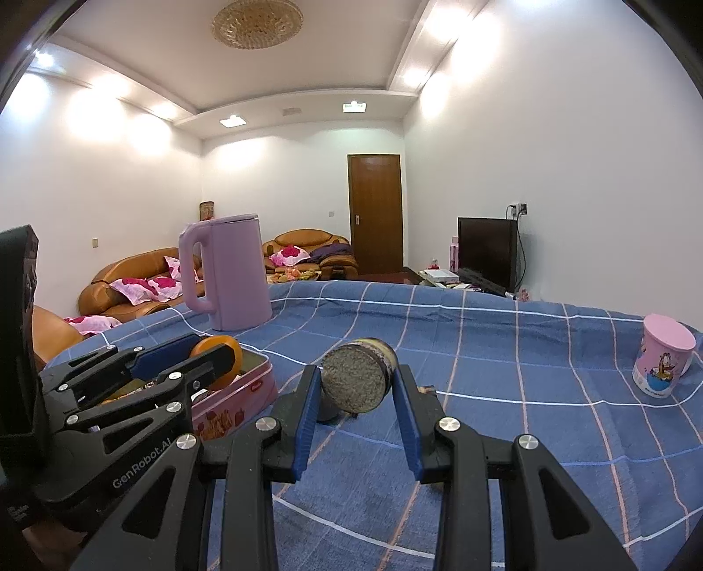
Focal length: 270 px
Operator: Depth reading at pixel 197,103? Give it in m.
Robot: 2.53 m
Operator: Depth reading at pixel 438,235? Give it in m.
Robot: 3.04 m
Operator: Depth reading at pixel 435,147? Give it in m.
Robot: 2.69 m
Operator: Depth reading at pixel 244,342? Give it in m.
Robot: 0.42 m
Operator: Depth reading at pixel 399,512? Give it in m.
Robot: 0.14 m
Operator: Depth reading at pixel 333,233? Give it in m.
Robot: 4.33 m
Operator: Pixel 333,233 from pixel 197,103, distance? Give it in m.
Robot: 3.10 m
